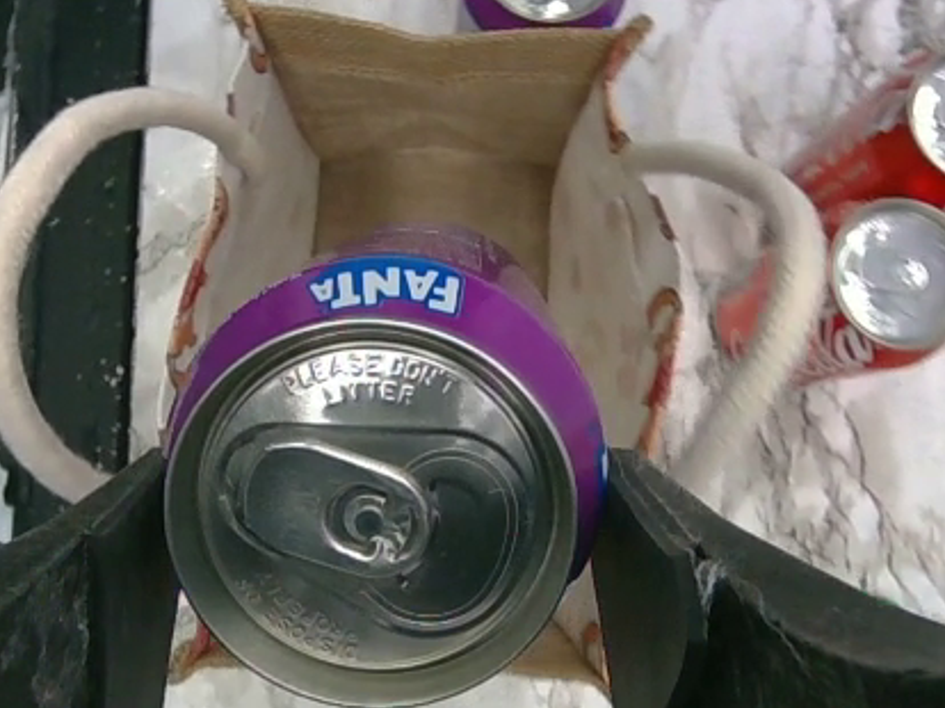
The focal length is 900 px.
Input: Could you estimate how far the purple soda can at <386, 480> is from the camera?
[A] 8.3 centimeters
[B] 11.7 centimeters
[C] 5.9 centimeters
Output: [B]
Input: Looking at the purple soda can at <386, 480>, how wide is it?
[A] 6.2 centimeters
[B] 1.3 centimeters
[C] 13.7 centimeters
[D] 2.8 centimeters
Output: [A]
